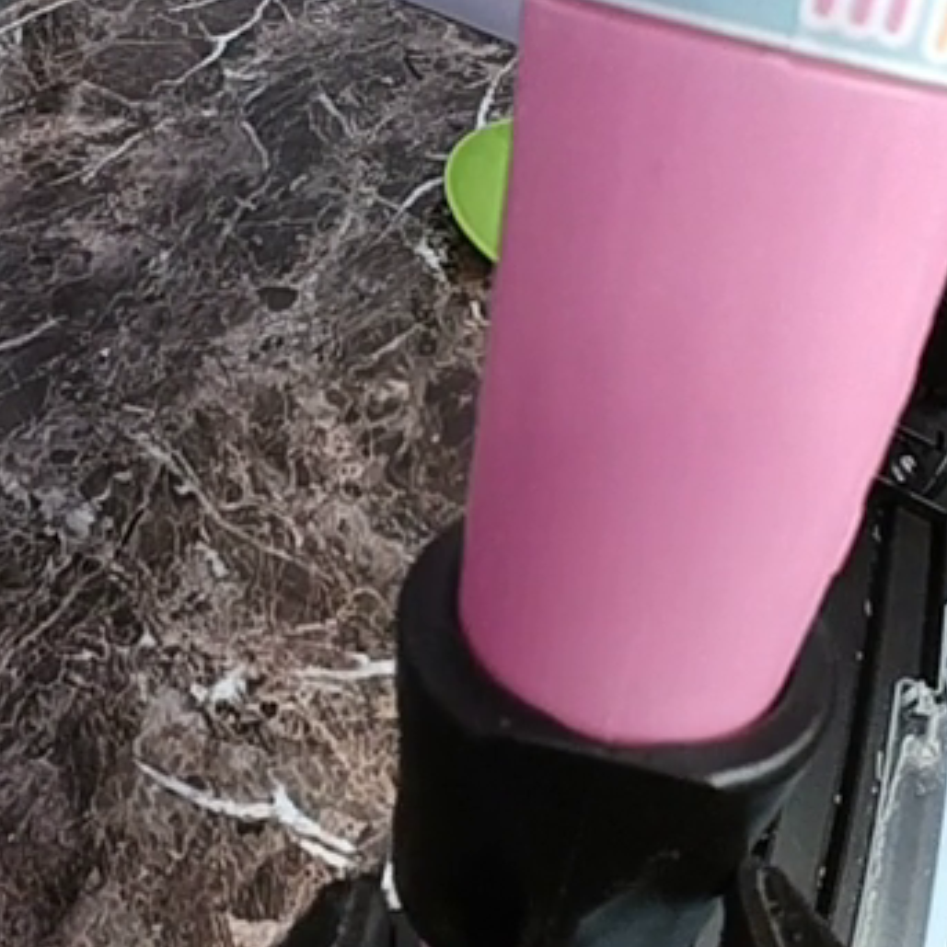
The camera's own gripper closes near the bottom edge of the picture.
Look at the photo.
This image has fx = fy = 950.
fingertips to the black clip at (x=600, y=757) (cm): 3
